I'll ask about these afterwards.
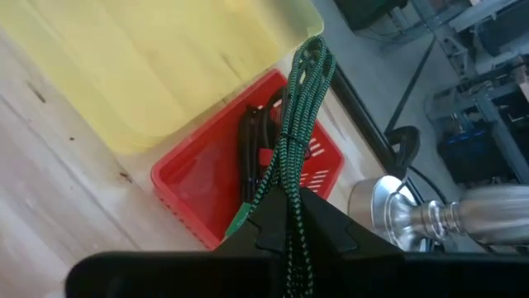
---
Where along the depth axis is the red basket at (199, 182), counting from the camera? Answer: Approx. 0.22 m
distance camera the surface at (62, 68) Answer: Approx. 0.19 m
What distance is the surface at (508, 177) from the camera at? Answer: Approx. 2.67 m
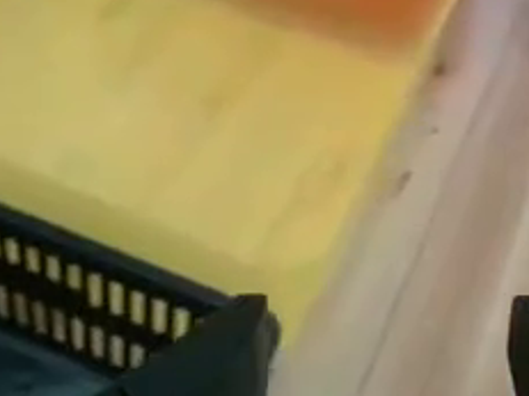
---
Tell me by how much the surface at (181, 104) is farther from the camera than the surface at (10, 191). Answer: Approx. 0.11 m
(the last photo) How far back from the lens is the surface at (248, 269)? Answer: Approx. 0.19 m
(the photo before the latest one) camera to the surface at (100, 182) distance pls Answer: Approx. 0.18 m
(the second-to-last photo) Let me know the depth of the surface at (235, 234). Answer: Approx. 0.07 m
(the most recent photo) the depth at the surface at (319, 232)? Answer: Approx. 0.28 m
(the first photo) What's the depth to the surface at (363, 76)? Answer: Approx. 2.37 m
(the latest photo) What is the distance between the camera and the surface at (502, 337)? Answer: Approx. 0.26 m
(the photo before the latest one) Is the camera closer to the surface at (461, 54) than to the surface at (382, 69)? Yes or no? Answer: No
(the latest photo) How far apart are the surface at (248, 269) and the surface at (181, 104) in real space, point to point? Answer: Approx. 0.15 m
